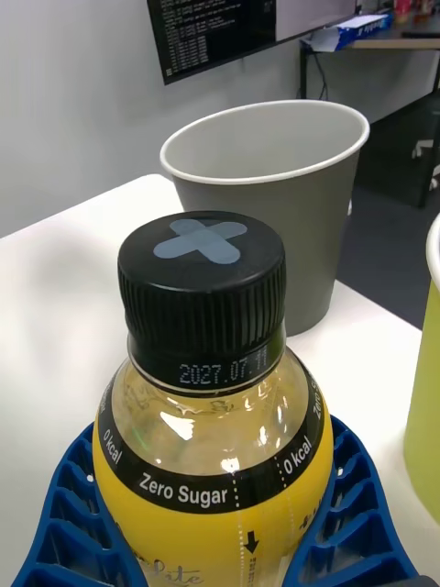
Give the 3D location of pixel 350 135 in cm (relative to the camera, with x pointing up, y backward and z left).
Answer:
(17.1, -37.8, -14.2)

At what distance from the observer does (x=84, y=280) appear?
63.0 centimetres

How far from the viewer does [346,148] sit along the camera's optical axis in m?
0.391

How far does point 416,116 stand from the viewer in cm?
265.9

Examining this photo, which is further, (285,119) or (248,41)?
(248,41)

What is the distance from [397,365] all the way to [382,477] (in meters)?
0.129

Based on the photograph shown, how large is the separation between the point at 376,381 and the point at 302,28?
1713mm

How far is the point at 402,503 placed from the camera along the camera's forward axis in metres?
0.306

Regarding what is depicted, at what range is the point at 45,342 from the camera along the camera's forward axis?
52.8cm

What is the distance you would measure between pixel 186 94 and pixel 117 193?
1.125 metres

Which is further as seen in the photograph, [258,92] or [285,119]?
[258,92]

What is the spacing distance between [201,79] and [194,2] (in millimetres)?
489

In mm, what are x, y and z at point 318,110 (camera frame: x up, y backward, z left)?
(213, -410, -117)

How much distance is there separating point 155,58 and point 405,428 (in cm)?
173.6

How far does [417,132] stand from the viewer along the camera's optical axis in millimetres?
2473

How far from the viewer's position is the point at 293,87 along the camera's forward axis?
206.6 centimetres

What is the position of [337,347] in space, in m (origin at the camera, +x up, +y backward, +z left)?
(-0.061, -0.436, -0.147)

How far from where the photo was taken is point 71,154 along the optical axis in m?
1.550

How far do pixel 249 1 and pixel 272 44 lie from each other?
7.74 inches

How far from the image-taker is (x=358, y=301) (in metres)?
0.484

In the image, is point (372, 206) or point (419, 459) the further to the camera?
point (372, 206)

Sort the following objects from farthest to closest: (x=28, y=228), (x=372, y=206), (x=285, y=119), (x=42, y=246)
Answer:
(x=372, y=206) → (x=28, y=228) → (x=42, y=246) → (x=285, y=119)

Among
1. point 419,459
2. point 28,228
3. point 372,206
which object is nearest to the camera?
point 419,459
